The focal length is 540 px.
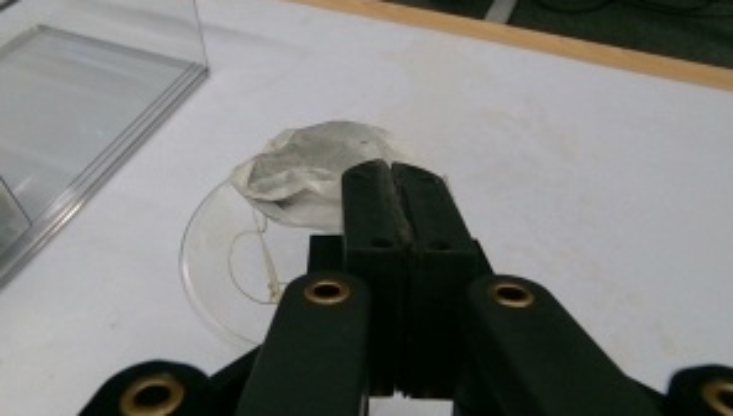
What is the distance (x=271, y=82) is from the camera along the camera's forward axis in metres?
0.35

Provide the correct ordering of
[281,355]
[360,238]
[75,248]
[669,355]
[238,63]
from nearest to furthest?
1. [281,355]
2. [360,238]
3. [669,355]
4. [75,248]
5. [238,63]

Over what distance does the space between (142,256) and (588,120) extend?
0.876ft

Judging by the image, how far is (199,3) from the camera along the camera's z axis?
1.351 feet

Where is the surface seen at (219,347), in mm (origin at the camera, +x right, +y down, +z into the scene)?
(-63, 59, 227)

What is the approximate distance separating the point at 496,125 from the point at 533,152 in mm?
29

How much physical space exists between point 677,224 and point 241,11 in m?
0.33

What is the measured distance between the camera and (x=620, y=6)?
5.797ft

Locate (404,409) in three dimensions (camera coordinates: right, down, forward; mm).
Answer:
(15, 79, 213)

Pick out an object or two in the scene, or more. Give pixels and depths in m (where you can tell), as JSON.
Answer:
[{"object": "dish", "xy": [224, 266]}, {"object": "box", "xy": [65, 53], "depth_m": 0.235}, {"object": "tea bag", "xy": [308, 167]}]

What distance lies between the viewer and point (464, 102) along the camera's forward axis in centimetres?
34.1

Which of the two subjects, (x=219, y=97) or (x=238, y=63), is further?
(x=238, y=63)

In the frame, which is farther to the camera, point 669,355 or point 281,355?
point 669,355

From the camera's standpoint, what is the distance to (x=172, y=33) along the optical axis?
0.992 feet

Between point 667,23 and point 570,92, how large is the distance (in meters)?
1.66

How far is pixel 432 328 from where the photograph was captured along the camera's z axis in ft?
0.27

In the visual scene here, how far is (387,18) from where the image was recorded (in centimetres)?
43.7

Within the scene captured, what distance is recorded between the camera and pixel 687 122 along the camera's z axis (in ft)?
1.10
